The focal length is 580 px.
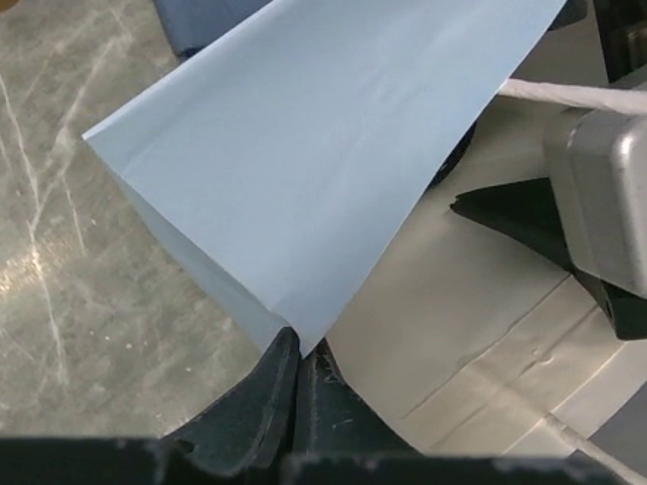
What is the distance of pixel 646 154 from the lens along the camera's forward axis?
0.130m

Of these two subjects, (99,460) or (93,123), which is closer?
(99,460)

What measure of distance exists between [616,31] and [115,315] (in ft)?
1.119

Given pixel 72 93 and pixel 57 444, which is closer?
pixel 57 444

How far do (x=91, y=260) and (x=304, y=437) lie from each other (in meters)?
0.356

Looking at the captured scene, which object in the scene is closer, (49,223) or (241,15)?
(49,223)

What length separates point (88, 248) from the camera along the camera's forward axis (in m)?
0.398

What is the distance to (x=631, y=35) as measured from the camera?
0.601ft

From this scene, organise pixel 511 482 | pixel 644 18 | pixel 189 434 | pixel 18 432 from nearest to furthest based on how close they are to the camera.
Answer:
pixel 511 482 < pixel 189 434 < pixel 644 18 < pixel 18 432

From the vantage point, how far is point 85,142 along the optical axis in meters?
0.406

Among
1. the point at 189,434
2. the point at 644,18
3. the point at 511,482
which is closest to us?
the point at 511,482

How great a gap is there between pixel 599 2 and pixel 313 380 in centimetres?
16.9

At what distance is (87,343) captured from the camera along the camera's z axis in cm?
39.0

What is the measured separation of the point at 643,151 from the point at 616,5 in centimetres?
8.9

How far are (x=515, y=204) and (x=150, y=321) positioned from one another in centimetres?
26.5

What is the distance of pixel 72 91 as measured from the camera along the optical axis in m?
0.407

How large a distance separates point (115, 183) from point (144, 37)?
0.112m

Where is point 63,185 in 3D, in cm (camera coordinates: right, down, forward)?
(-17.9, -3.9, 39.8)

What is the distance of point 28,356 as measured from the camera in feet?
1.240

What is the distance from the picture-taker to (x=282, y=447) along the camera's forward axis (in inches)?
3.00

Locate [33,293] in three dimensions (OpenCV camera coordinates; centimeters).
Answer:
(-19.5, 3.5, 38.3)

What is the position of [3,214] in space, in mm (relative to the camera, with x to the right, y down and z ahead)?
(-213, -18, 384)

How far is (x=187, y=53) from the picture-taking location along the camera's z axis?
1.413 feet
